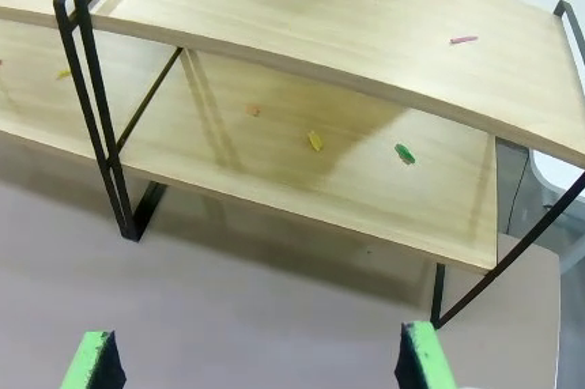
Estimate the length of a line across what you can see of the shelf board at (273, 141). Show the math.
True span ≈ 37.4 cm
Opposite edges: (149, 106), (496, 205)
Span in the image = √((496 − 149)² + (205 − 106)²) = 361 px
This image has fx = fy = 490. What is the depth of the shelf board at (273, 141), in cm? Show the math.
Distance = focal length × true span ÷ span in the image = 490 × 37.4 ÷ 361 = 50.8 cm
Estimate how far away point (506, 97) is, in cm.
31.2
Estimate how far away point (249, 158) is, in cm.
47.5
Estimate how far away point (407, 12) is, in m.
0.357
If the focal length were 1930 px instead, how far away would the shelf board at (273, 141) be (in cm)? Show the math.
Distance = focal length × true span ÷ span in the image = 1930 × 37.4 ÷ 361 = 200.0 cm
